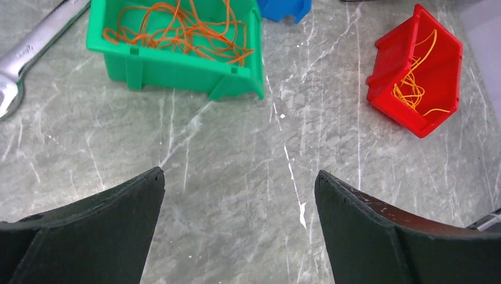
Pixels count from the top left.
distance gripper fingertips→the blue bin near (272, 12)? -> 29.6 centimetres.
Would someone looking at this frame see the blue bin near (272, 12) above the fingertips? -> Yes.
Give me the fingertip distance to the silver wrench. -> 25.1 centimetres.
